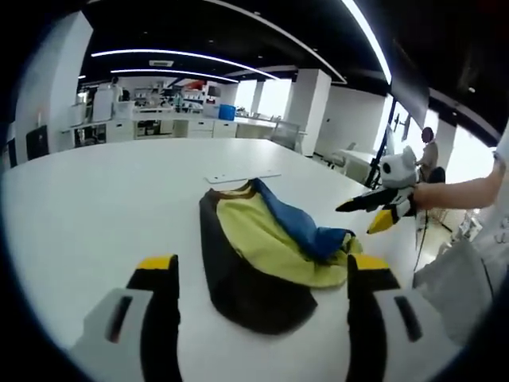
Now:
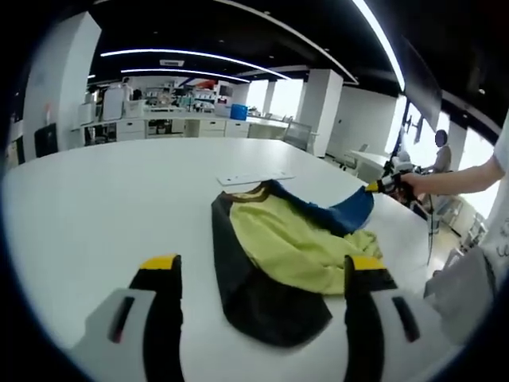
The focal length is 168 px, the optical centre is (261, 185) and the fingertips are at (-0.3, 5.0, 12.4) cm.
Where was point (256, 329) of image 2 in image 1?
[245, 318]
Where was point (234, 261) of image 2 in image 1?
[221, 254]
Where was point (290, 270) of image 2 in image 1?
[275, 263]
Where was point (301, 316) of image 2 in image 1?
[287, 305]
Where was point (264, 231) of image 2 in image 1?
[249, 225]
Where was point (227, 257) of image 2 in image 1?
[214, 251]
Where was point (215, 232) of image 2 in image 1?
[203, 228]
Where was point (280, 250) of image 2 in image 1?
[265, 243]
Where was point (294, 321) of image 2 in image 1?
[281, 311]
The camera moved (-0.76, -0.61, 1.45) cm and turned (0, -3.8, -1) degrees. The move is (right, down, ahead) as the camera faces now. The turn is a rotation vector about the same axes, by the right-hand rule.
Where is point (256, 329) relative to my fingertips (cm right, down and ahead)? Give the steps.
Match in image 1: (245, 318)
Lens distortion: too large to triangulate
Estimated depth ≈ 14.0 cm
Right of the camera ≈ -0.6 cm
Down from the camera ≈ 16.6 cm
Offset = (right, down, depth) - fingertips = (-0.6, 16.6, 14.0) - (-0.3, 5.0, 12.4) = (-0.3, 11.6, 1.6) cm
Between the fingers? no
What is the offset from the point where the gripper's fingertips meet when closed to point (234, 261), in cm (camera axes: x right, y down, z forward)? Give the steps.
Match in image 1: (221, 254)
Lens distortion: small
Corrected for the turn = (221, 254) rotated by (0, 3.8, 1) degrees = (231, 252)
Disparity in y = 252 - 261 = -9 px, too small to triangulate
Estimated depth ≈ 22.5 cm
Right of the camera ≈ -4.0 cm
Down from the camera ≈ 11.1 cm
Offset = (right, down, depth) - fingertips = (-4.0, 11.1, 22.5) - (-0.3, 5.0, 12.4) = (-3.7, 6.1, 10.1) cm
Between the fingers? no
